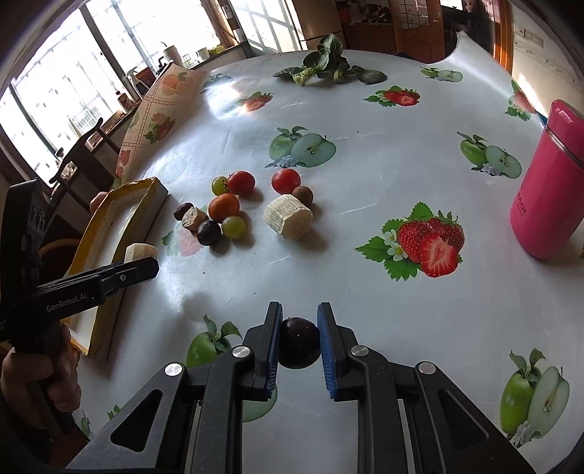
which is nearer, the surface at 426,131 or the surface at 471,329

surface at 471,329

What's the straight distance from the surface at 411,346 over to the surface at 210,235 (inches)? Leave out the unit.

8.3

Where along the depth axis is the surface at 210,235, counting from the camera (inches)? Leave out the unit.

8.8

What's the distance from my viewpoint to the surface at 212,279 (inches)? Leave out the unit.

8.3

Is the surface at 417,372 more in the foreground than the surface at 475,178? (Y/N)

Y

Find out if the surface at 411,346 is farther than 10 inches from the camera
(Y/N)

N

